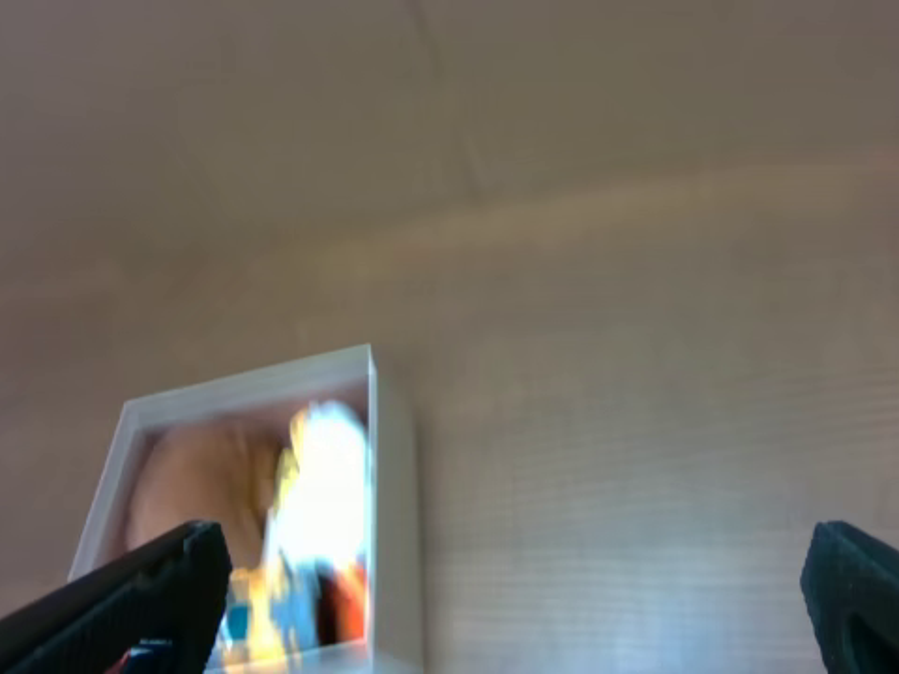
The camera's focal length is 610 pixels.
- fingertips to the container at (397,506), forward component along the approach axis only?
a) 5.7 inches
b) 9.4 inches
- b)
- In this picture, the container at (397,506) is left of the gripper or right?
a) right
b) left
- b)
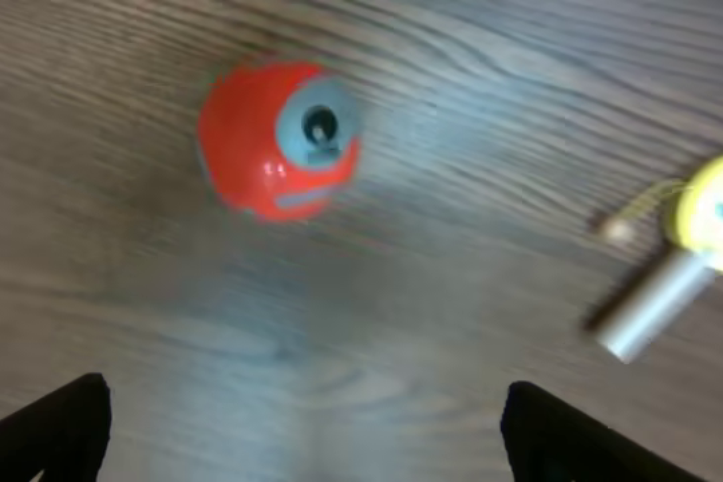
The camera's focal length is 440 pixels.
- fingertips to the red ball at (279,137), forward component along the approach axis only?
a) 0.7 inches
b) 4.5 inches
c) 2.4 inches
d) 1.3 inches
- c)
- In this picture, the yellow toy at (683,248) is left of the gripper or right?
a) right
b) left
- a)
